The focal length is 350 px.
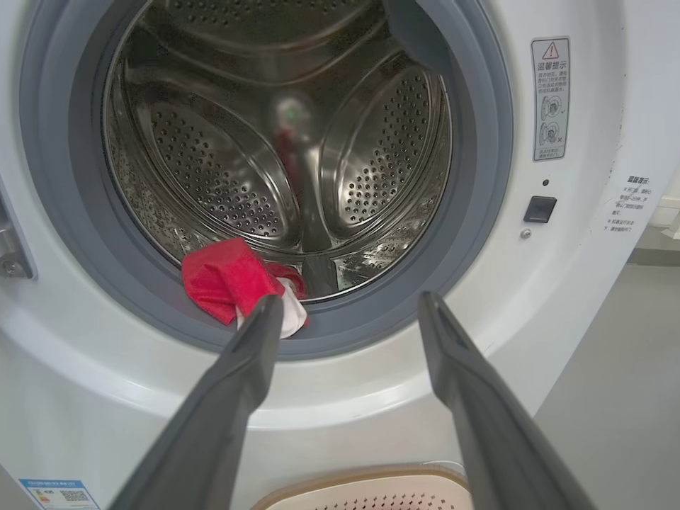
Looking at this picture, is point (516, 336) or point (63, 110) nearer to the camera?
point (63, 110)

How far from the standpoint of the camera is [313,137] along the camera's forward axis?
536 mm

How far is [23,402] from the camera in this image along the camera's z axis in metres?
0.308

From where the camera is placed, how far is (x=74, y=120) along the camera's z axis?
218 millimetres

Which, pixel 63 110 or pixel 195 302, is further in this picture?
pixel 195 302

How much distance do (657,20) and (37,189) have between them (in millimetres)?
422

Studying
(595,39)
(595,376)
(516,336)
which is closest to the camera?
(595,39)

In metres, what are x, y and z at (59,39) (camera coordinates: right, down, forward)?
(-0.162, -0.125, 0.188)

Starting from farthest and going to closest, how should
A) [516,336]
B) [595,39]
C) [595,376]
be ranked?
1. [595,376]
2. [516,336]
3. [595,39]

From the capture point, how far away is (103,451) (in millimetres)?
357

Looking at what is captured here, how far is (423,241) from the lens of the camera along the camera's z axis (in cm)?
32.9

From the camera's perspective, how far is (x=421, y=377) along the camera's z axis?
36.4cm

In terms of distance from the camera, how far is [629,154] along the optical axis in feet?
0.788

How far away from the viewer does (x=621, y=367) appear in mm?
774

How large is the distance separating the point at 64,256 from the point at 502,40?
34.9 centimetres

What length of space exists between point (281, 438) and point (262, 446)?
0.080 ft

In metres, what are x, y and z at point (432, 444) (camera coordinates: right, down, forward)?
(0.112, 0.232, 0.415)

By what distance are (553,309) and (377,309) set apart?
0.165m

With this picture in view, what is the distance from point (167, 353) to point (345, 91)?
0.409 metres

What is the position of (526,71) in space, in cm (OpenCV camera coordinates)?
(12.7, -12.4, 22.3)

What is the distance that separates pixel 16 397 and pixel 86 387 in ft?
0.224

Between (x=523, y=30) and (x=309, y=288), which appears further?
(x=309, y=288)

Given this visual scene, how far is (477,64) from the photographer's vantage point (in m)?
0.214
